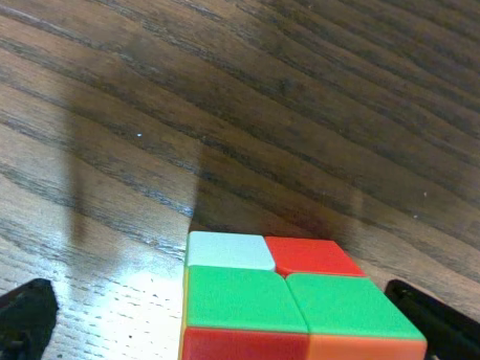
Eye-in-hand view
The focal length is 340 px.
- Is the separation between the colour cube at column 287, row 308 and the tool tip below 0.013 m?
- no
